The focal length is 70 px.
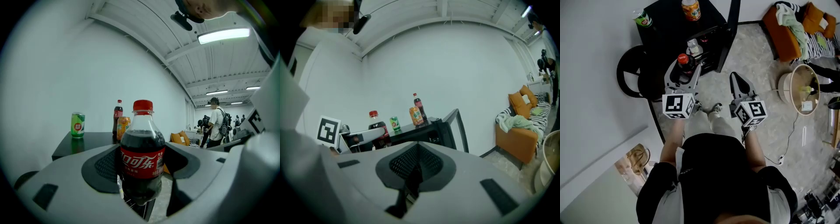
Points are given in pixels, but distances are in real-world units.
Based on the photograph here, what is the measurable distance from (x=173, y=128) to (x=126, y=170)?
183.7 cm

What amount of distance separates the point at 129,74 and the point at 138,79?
163 millimetres

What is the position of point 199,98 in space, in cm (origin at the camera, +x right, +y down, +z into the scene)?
(335.3, -73.1, 290.8)

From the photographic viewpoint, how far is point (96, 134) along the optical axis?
0.36 metres

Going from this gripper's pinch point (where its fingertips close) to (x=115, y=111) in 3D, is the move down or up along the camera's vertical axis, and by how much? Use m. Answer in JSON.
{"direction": "up", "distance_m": 0.053}

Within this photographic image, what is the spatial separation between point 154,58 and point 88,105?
1.70 m

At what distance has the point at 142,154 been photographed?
0.205ft

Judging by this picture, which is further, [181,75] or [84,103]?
[181,75]

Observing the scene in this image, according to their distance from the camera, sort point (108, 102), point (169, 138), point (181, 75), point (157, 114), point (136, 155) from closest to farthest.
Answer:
point (136, 155), point (108, 102), point (157, 114), point (169, 138), point (181, 75)

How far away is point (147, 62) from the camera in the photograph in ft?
3.79

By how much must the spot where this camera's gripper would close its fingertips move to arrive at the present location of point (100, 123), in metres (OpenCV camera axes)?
(-0.401, 0.062, 0.492)

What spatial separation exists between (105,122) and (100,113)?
10.2 centimetres

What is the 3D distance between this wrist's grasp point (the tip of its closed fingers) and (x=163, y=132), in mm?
1375

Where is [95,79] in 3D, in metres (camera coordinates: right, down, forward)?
(-0.464, -0.342, 0.581)

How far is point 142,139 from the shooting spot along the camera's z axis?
0.07 metres

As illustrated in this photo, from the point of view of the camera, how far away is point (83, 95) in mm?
507

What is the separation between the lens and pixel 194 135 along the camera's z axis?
1927 millimetres

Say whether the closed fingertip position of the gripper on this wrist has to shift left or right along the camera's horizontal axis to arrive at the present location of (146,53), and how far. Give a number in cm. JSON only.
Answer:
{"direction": "right", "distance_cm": 14.9}

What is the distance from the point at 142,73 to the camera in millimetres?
1038

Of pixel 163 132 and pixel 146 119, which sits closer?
pixel 146 119

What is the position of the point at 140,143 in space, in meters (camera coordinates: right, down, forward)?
(0.001, 0.034, 0.067)

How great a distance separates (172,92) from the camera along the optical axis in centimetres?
172.5

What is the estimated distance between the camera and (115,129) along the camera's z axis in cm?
40.4

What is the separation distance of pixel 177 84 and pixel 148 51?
1.57 meters

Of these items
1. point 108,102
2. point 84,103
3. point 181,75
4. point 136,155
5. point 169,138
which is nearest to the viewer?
point 136,155

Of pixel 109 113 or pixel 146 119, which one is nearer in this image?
pixel 146 119

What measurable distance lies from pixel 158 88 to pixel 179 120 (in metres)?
1.33
